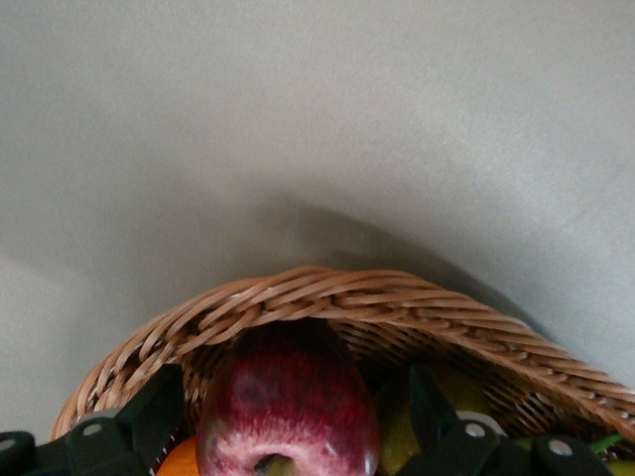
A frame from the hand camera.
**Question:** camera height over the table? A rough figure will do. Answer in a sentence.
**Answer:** The lens's height over the table is 18 centimetres.

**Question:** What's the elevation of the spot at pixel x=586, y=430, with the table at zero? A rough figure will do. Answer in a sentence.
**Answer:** Relative to the table, the height of the spot at pixel x=586, y=430 is 3 centimetres.

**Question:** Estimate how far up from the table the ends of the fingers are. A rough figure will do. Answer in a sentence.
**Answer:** The fingertips are 6 centimetres off the table.

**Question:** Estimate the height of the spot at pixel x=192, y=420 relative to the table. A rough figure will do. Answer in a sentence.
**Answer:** Measured up from the table, the spot at pixel x=192, y=420 is at 2 centimetres.

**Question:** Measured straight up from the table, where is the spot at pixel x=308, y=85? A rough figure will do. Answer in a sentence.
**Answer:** Measured up from the table, the spot at pixel x=308, y=85 is at 0 centimetres.

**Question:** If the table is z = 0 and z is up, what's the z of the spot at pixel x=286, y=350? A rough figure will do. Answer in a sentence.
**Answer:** Relative to the table, the height of the spot at pixel x=286, y=350 is 6 centimetres.

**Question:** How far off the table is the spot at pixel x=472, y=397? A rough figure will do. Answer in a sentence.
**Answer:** Measured up from the table, the spot at pixel x=472, y=397 is at 4 centimetres.

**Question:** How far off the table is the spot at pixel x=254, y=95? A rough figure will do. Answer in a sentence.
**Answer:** The spot at pixel x=254, y=95 is 0 centimetres above the table.

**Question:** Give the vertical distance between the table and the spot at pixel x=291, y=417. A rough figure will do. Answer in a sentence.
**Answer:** The spot at pixel x=291, y=417 is 9 centimetres above the table.

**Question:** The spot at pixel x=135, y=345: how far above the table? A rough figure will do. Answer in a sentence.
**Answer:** The spot at pixel x=135, y=345 is 7 centimetres above the table.

